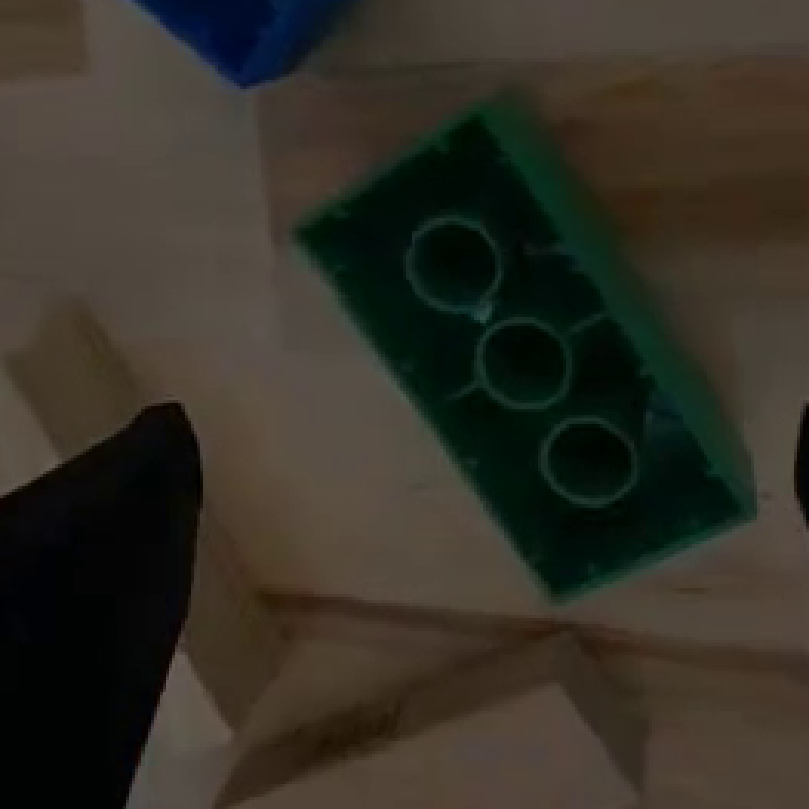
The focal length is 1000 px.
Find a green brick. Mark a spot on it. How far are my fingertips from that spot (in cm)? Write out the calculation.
Where the fingertips would meet: pixel (511, 444), depth ≈ 11.0 cm
Green brick: pixel (462, 250), depth ≈ 13.4 cm
Ahead = object depth − fingertip depth = 13.4 − 11.0 = 2.4 cm
Right of the fingertips ≈ -0.4 cm
Down from the fingertips ≈ -2.2 cm
Straight-line distance = √(ahead² + right² + down²) = √(2.4² + (-0.4)² + (-2.2)²) = 3.3 cm
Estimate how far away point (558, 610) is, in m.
0.17
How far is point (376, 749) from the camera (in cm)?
17.0
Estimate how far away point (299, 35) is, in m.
0.13
